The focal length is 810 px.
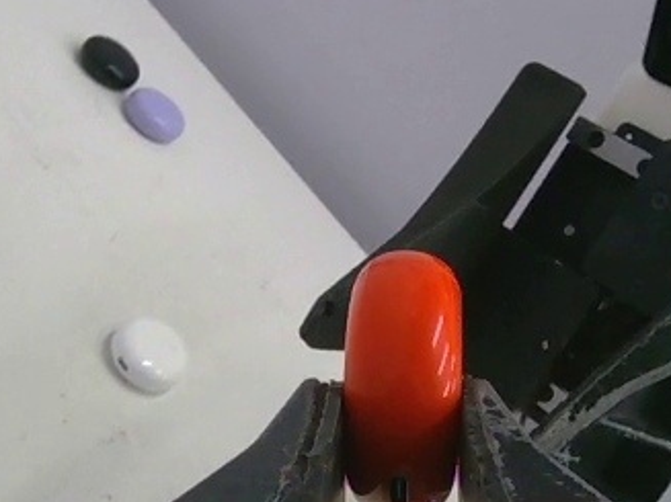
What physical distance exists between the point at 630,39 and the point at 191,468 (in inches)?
20.73

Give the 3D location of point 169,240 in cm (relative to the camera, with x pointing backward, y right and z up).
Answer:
(-60.6, -12.1, 0.7)

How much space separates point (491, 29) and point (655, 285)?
22.16 inches

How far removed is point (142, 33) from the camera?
77.5 centimetres

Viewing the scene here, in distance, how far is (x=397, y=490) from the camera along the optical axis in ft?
0.43

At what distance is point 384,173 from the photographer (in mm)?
828

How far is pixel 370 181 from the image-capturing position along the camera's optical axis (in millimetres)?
835

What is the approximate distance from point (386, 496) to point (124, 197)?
1.645 feet

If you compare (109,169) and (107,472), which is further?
(109,169)

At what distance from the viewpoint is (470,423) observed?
4.64 inches

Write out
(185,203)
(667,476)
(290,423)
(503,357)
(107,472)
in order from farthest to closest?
(185,203) → (107,472) → (503,357) → (667,476) → (290,423)

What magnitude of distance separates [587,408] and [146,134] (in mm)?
543

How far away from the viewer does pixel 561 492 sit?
88 mm

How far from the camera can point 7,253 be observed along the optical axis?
49.2 cm

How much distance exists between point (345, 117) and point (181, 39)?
0.19 m

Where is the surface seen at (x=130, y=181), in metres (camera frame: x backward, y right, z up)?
(-0.618, -0.152, 0.051)

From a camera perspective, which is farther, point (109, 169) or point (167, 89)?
point (167, 89)

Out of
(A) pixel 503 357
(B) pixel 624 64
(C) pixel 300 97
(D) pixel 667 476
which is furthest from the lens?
(C) pixel 300 97

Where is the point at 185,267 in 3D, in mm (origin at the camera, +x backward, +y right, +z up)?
(-600, -108, -13)

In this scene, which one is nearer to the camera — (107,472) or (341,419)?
(341,419)

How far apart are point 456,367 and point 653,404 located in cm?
11.3

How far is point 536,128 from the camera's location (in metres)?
0.25

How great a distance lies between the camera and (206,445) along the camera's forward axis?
0.50 metres
